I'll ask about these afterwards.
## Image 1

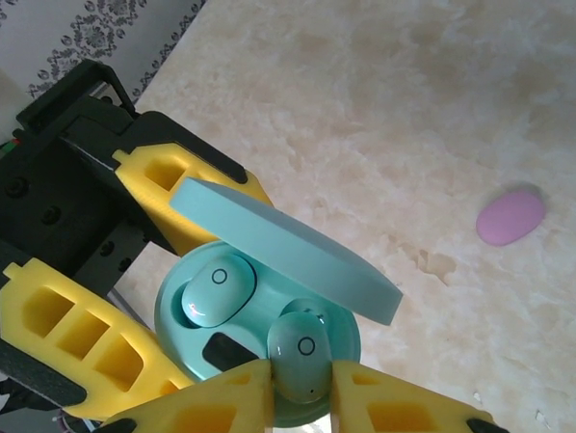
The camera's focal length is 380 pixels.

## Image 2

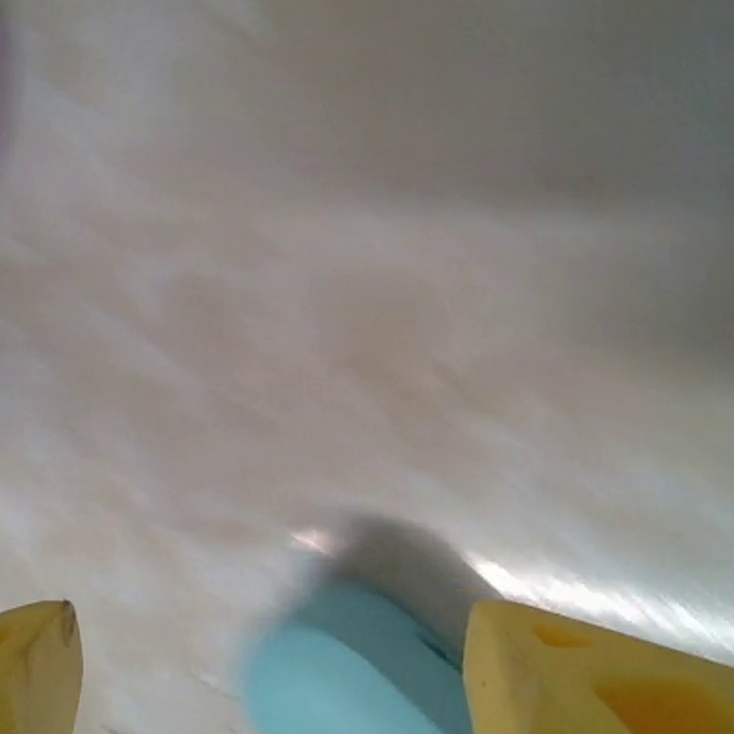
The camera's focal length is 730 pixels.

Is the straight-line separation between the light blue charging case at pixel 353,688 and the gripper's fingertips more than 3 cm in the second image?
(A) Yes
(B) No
A
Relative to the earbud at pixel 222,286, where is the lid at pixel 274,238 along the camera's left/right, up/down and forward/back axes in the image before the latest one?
1.5 cm to the right, then 1.3 cm up, then 2.1 cm back
